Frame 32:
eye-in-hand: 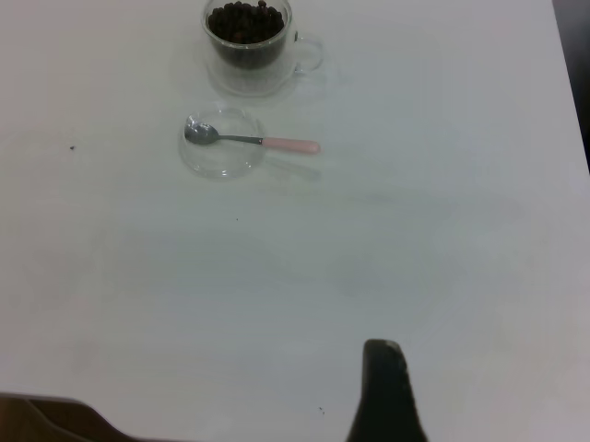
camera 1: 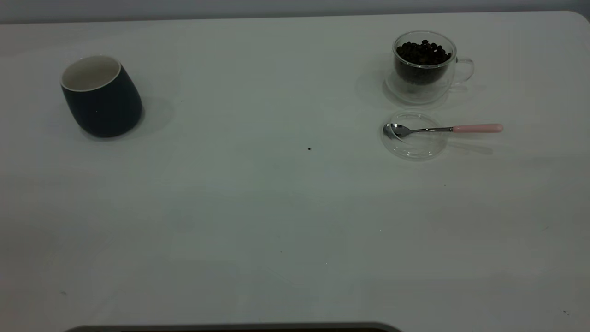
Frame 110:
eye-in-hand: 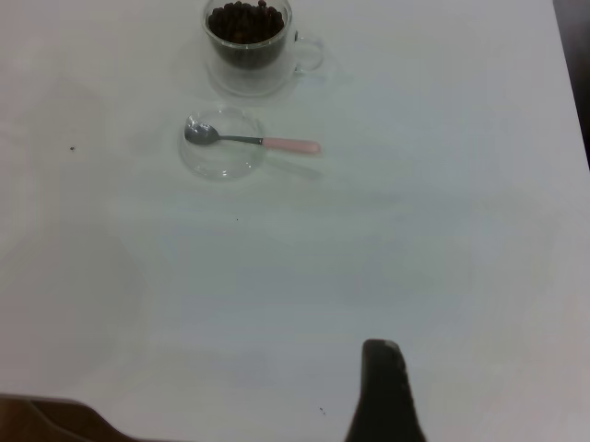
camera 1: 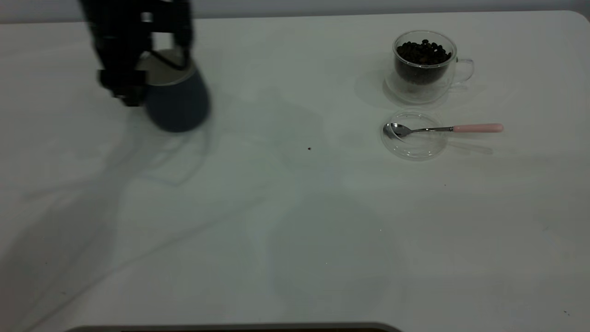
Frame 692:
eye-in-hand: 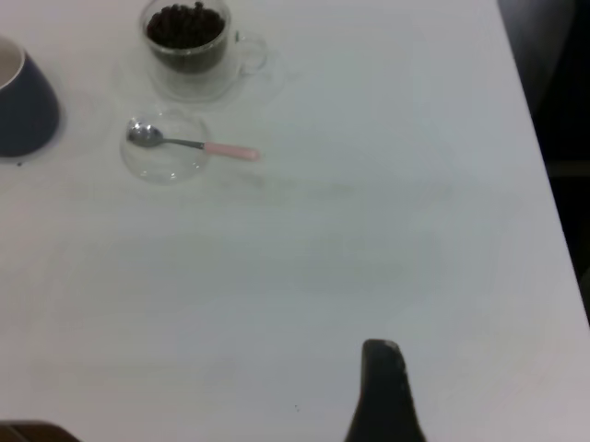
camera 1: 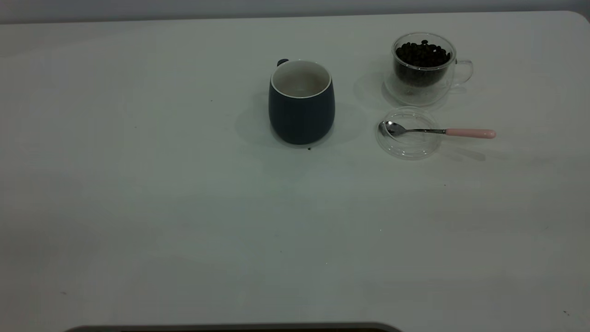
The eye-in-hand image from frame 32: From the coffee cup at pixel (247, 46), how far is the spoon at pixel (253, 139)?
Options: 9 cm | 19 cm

9 cm

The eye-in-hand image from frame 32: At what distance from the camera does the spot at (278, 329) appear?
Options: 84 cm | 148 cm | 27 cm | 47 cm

47 cm

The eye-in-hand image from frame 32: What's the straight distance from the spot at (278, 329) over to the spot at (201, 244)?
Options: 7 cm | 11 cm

11 cm

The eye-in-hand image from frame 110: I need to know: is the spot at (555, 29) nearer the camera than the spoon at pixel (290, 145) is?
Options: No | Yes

No

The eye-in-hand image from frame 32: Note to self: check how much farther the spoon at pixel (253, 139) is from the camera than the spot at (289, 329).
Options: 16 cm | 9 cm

9 cm

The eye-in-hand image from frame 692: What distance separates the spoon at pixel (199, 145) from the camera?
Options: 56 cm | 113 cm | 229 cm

56 cm

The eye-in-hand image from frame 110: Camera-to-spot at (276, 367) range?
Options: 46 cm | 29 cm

46 cm

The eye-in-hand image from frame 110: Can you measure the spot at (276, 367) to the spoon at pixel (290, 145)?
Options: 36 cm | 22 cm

22 cm

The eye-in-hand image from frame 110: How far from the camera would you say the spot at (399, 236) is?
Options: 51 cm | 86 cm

51 cm

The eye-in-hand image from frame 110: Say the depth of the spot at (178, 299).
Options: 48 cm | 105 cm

48 cm

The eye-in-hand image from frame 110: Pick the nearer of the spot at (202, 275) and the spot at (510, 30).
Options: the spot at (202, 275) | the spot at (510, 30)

the spot at (202, 275)

